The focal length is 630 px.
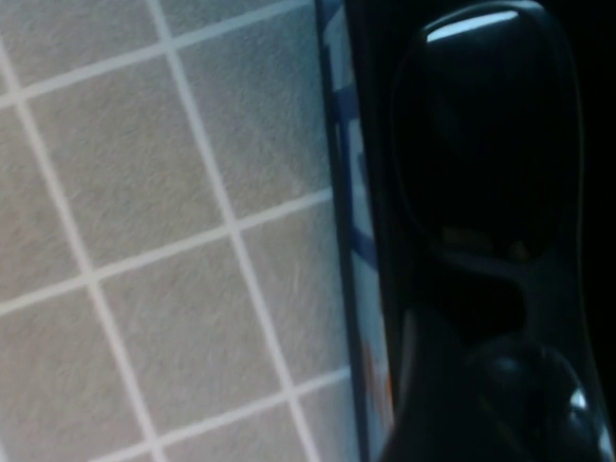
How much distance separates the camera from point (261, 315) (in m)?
0.17

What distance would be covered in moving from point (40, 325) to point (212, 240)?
0.05m

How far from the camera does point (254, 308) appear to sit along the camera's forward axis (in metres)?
0.17

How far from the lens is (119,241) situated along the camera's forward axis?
0.17 metres

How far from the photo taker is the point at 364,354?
0.564ft

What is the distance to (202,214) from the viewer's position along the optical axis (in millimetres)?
166

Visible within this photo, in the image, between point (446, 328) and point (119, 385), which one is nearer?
point (446, 328)

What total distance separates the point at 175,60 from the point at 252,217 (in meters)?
0.04

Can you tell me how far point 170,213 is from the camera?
16.6 cm

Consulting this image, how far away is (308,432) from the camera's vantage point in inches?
6.95

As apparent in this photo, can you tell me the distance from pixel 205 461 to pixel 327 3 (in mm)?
124

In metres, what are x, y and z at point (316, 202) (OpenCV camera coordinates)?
(0.002, -0.008, 0.169)

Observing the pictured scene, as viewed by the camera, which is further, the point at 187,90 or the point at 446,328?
the point at 187,90

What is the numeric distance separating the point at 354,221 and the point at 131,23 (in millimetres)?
75

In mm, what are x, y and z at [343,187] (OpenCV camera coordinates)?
(9, -11, 165)

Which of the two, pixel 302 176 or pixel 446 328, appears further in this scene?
pixel 302 176

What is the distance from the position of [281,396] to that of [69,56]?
0.342 ft

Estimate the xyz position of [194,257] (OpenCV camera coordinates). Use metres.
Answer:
(-0.030, 0.007, 0.168)

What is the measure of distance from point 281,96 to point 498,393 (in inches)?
4.51

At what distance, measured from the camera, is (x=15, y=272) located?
0.537 feet

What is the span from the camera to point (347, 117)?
157 mm
